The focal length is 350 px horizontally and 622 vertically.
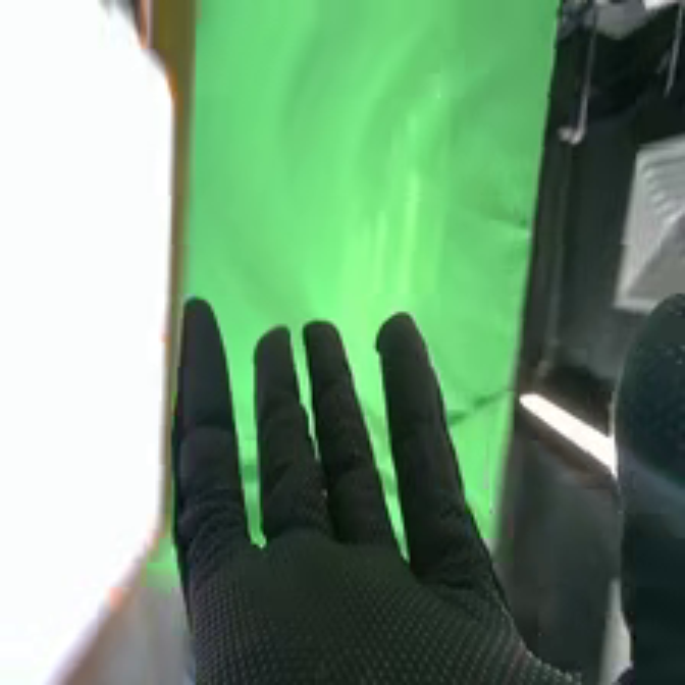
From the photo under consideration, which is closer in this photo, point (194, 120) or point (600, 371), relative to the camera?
point (194, 120)

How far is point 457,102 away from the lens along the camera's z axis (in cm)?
130.8

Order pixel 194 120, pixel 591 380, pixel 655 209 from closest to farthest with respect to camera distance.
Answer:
pixel 194 120 < pixel 655 209 < pixel 591 380

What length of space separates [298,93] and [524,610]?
2.49 m

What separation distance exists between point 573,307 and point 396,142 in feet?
5.70

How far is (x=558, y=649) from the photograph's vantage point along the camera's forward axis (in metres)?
2.19

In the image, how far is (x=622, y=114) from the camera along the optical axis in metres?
2.02

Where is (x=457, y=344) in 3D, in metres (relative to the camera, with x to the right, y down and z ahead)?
(0.434, 0.008, 1.347)

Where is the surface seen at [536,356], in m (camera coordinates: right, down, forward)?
(1.444, 0.067, 2.600)

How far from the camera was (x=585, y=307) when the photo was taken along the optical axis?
223.8 cm

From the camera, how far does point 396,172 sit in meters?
1.30

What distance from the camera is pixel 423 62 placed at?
4.231 ft

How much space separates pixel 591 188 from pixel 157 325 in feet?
8.49

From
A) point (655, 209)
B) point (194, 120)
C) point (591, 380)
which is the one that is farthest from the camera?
point (591, 380)

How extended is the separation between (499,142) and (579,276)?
1363 mm

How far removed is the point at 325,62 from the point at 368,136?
215mm

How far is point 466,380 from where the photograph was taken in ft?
4.45

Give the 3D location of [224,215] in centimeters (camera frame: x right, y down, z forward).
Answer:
(-44.1, -25.6, 125.8)

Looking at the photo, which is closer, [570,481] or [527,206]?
[527,206]

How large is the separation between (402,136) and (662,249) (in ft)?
4.72

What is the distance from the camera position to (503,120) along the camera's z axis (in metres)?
1.33

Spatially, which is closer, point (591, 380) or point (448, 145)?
point (448, 145)

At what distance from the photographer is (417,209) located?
1.31m
